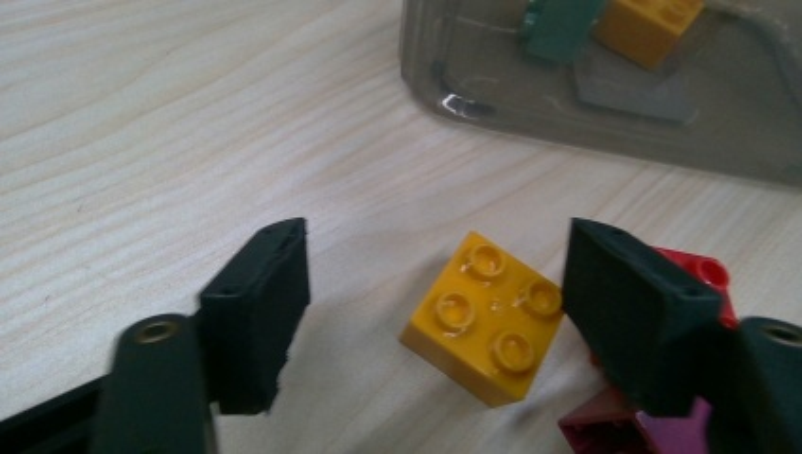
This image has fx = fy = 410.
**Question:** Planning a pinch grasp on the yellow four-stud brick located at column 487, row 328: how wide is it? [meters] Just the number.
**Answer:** 0.031

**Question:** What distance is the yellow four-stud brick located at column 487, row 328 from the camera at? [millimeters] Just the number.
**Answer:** 99

